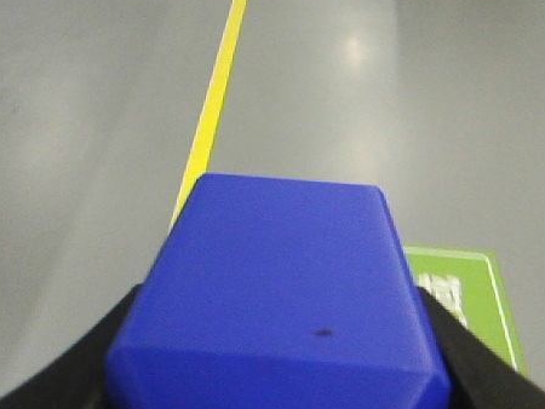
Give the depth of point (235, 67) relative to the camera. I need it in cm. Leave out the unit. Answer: 207.4
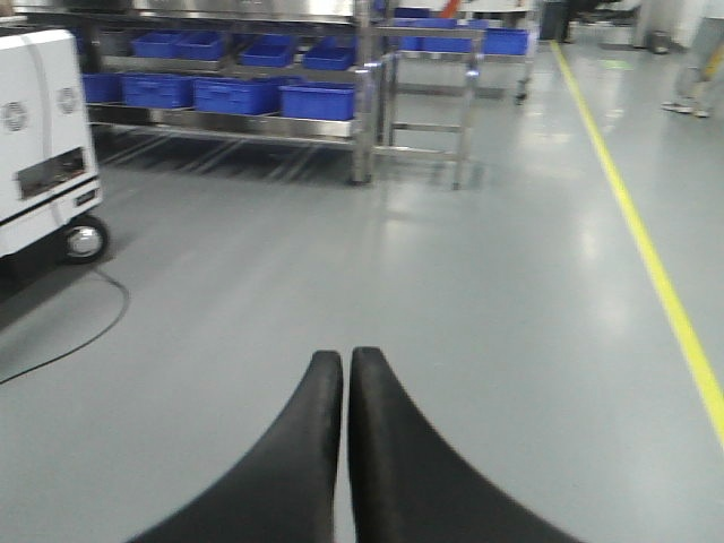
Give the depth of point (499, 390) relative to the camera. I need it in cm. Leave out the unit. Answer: 152.3
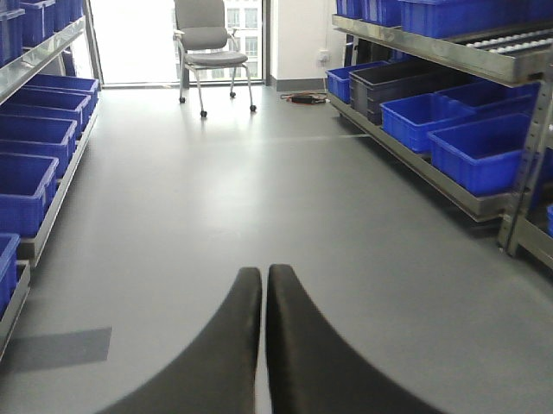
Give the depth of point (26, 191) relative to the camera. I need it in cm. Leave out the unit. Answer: 171.0
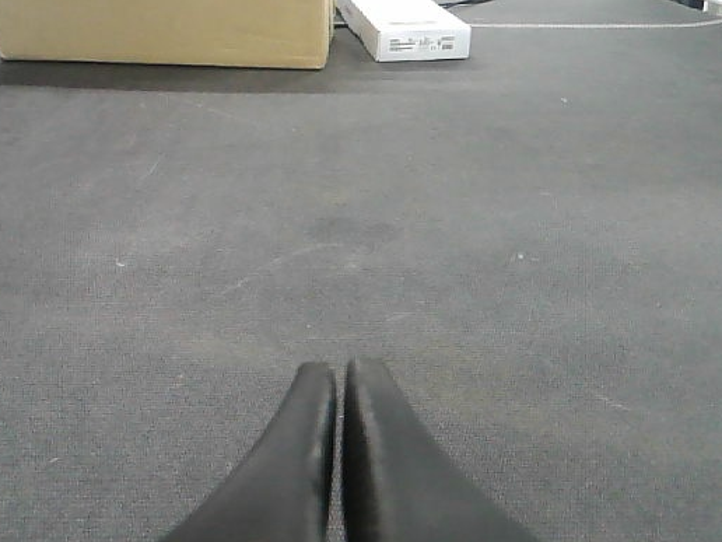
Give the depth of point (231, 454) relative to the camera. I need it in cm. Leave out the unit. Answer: 32.6
